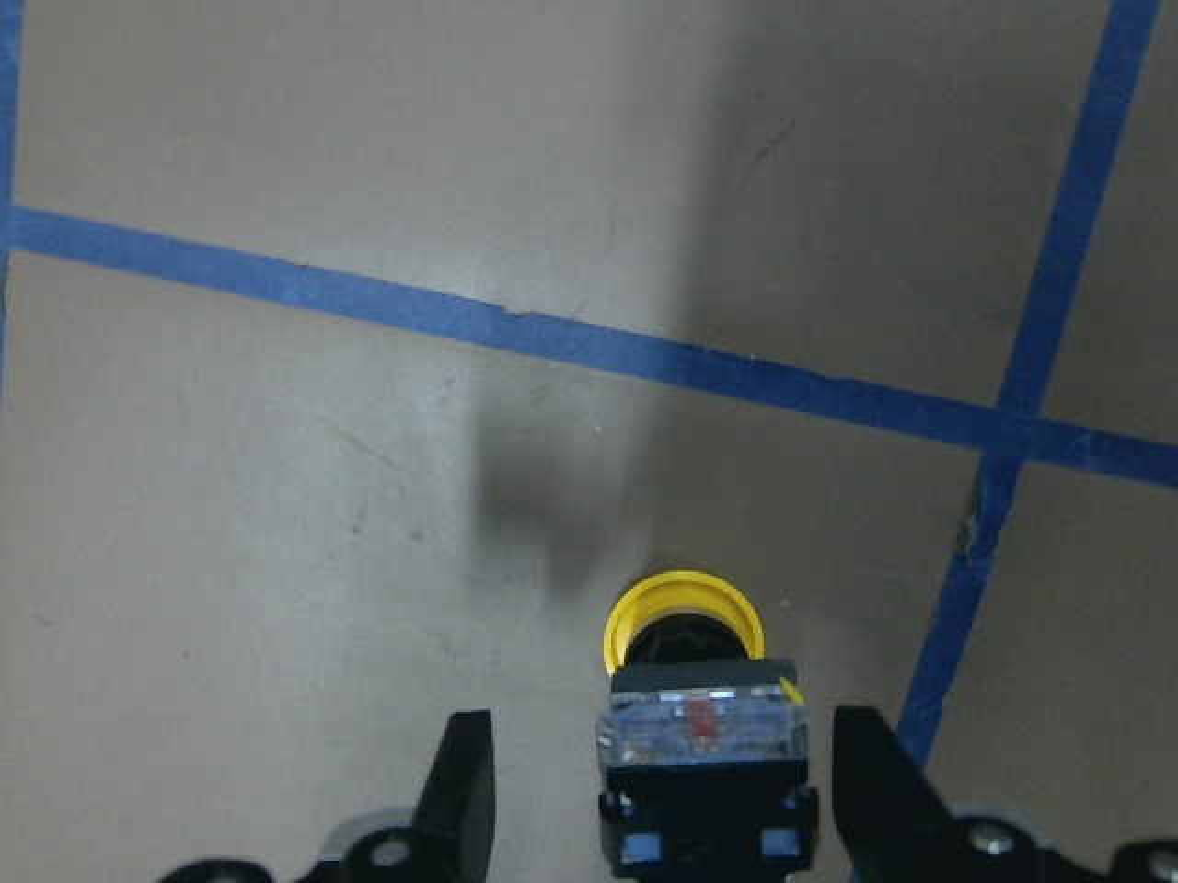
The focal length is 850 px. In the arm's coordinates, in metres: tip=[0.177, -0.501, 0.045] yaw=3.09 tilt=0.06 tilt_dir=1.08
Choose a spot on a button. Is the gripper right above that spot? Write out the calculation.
Button: at (685, 626)
Spot straight below the gripper: (660, 750)
Offset right in the picture ≈ 0.006 m
Offset up in the picture ≈ 0.013 m
Picture right, in the arm's axes = (cos(yaw), sin(yaw)) = (cos(3.09), sin(3.09)) = (-0.999, 0.052)
Picture up, in the arm's axes = (-sin(yaw), cos(yaw)) = (-0.052, -0.999)
Move = offset right × picture right + offset up × picture up = 0.006 × (-0.999, 0.052) + 0.013 × (-0.052, -0.999) = (-0.007, -0.013) m
New position = tip + move = (0.177, -0.501) + (-0.007, -0.013) = (0.170, -0.514) m
Distance to move = √((-0.007)² + (-0.013)²) = 0.015 m
Lined up (within 0.02 m)? 0.015 < 0.02, so yes
